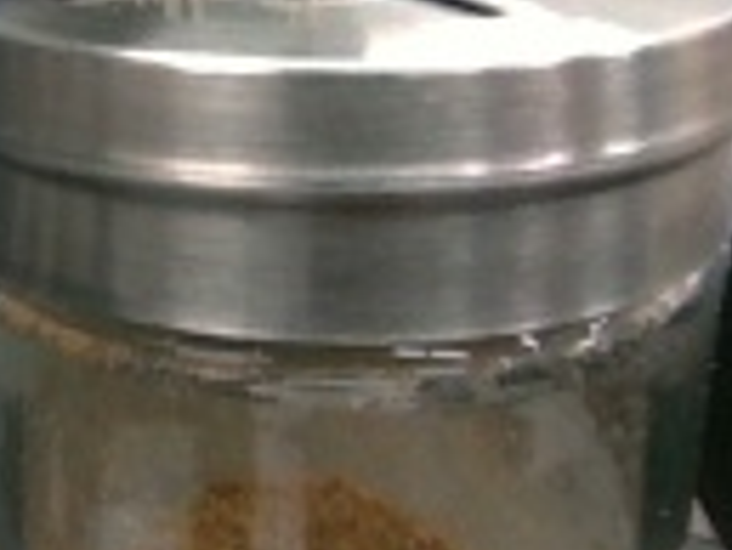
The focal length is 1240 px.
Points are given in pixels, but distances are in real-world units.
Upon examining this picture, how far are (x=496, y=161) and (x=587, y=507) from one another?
23 mm

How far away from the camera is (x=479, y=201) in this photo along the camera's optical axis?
0.062 metres

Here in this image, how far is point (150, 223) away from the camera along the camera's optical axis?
0.062m

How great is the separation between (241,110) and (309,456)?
0.75 inches

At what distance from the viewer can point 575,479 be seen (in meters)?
0.073

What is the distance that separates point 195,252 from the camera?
0.204 ft

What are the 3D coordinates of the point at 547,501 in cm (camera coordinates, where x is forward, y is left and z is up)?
(7.3, -1.0, -1.2)

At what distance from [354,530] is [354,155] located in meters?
0.021

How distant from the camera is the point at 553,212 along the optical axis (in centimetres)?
6.4

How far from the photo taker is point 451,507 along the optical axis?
0.070 metres

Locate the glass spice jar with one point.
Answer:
[337, 388]

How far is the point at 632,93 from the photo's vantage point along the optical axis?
6.5 centimetres

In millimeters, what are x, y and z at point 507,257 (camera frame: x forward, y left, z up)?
(64, -7, 1)

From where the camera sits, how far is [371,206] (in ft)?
0.200
